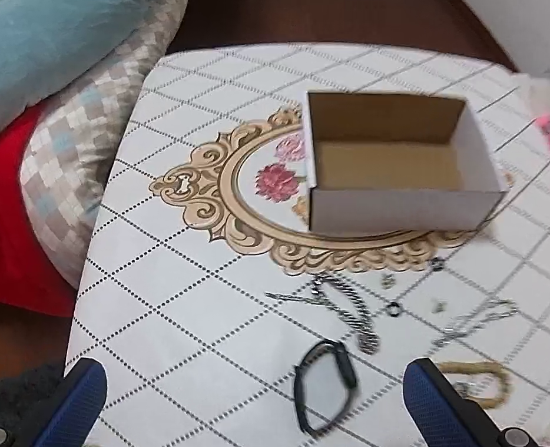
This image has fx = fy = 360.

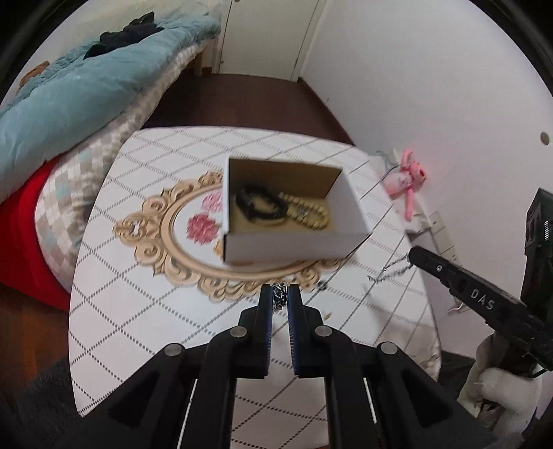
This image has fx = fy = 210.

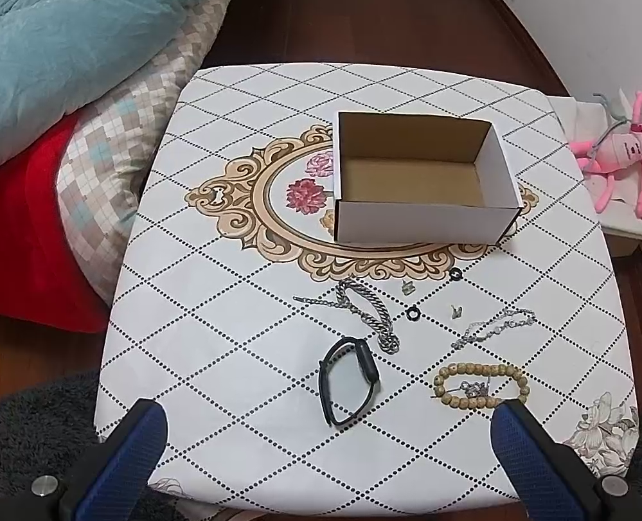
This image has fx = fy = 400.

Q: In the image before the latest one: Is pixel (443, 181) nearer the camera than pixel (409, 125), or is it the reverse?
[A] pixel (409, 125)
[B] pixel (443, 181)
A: [B]
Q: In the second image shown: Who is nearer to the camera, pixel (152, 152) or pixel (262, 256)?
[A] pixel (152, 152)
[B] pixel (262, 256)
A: [B]
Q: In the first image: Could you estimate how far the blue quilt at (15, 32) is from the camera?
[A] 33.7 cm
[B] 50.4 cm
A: [A]
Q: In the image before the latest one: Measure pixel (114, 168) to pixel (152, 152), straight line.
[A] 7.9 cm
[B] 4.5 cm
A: [A]
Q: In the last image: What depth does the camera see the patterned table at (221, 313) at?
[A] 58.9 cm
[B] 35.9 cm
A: [B]
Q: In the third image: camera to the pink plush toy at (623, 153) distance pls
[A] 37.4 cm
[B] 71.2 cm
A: [B]
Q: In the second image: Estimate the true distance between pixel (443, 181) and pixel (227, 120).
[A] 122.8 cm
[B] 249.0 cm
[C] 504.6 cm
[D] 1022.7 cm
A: [A]
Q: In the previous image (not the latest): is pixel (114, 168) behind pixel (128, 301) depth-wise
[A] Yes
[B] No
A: [A]
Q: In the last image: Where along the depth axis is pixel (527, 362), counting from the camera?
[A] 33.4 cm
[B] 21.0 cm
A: [A]
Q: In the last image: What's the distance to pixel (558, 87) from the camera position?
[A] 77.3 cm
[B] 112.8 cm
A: [B]
